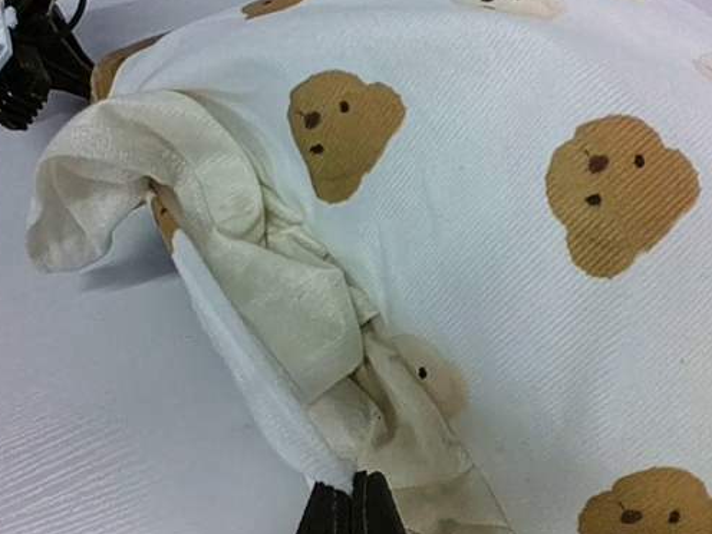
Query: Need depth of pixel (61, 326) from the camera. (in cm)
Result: About 23.6 centimetres.
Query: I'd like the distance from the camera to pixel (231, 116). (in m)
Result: About 0.159 metres.
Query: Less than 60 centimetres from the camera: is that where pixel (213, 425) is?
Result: Yep.
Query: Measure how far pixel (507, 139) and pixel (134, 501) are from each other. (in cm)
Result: About 22.3 centimetres.
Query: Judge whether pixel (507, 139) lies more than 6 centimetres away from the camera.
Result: Yep.
